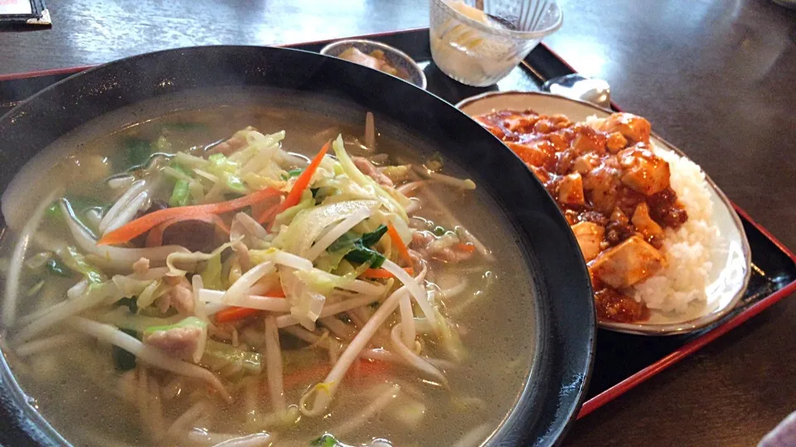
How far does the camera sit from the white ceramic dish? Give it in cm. approximately 40.7 cm
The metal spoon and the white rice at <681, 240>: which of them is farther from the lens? the metal spoon
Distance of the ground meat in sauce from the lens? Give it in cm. approximately 38.4 cm
